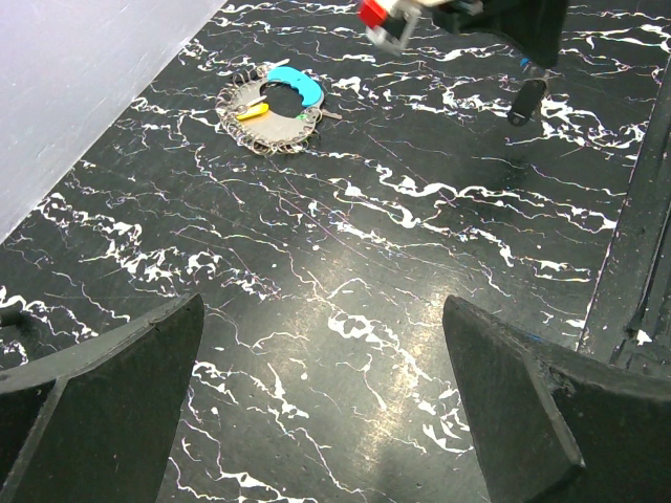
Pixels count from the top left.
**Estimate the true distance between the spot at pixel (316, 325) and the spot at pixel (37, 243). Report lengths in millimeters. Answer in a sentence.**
Measured in 3D, the distance from the spot at pixel (316, 325) to the spot at pixel (37, 243) is 433 millimetres.

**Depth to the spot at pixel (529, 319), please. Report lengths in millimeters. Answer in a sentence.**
The spot at pixel (529, 319) lies at roughly 352 millimetres from the camera.

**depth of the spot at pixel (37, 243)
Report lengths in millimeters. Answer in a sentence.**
Looking through the camera, the spot at pixel (37, 243) is about 563 millimetres away.

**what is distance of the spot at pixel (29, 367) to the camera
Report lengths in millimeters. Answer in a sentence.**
The distance from the camera to the spot at pixel (29, 367) is 79 millimetres.

